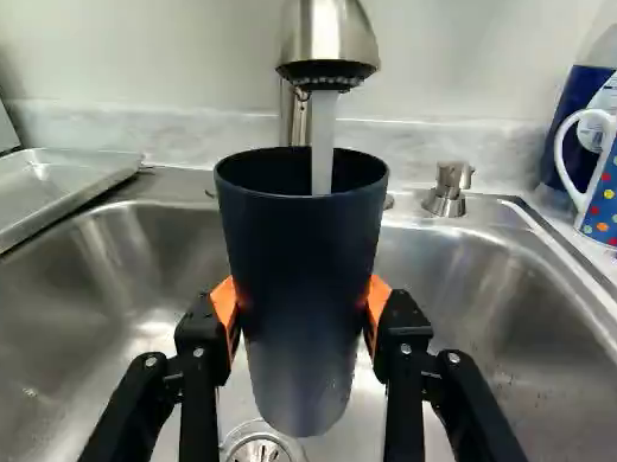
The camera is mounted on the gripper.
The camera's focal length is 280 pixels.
1. I want to know how far the spot at pixel [95, 386] is from the camera. In cm, please. Digits only.
35.1
2. Can you tell how far the spot at pixel [488, 406] is from the camera (cm)? Digits only.
10.1
3. Depth to the spot at pixel [61, 431], please. In cm, please. Digits only.
30.7
